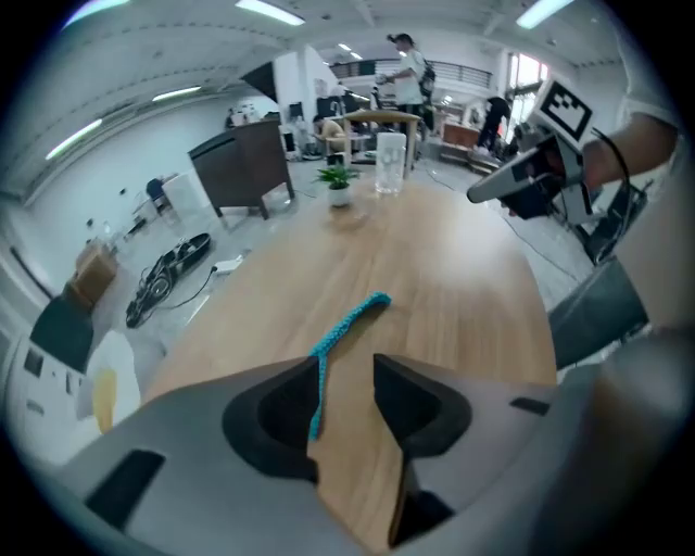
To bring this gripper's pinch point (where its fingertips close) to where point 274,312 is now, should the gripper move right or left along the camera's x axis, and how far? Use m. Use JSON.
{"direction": "left", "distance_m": 0.098}

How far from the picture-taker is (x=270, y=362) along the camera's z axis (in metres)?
0.15

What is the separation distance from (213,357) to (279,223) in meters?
1.25

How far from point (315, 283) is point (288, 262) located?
0.07 meters

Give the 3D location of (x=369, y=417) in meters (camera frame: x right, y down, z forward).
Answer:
(0.021, 0.124, 0.116)

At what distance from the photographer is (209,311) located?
0.638ft

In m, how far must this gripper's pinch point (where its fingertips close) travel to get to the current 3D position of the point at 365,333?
0.06

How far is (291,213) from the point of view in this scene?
1.31 metres

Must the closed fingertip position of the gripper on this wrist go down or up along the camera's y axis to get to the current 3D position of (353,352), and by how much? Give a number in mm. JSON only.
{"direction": "down", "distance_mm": 24}

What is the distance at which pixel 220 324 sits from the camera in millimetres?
181

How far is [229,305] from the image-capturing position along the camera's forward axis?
0.656ft

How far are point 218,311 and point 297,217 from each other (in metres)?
0.24

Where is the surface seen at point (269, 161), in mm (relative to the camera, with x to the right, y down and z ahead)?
(-624, -941, 1097)

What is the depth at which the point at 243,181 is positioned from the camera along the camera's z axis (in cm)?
103.0

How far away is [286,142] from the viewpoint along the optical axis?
9.765ft

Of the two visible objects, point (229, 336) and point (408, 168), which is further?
point (408, 168)

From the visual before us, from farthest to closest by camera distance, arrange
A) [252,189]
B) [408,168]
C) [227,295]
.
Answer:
[252,189] > [408,168] > [227,295]

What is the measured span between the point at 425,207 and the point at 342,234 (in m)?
0.22

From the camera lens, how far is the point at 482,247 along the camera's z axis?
0.25 m

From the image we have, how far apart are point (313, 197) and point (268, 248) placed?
4.734 ft

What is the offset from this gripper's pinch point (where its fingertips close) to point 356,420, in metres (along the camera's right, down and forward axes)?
(0.001, 0.073, 0.005)

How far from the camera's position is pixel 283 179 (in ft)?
4.36

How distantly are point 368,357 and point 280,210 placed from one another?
5.031ft

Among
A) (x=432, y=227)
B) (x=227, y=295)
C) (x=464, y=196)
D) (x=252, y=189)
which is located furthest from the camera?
(x=252, y=189)

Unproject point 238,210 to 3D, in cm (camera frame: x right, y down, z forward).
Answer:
(-117.6, -72.4, 151.9)

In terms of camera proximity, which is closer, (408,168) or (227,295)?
(227,295)
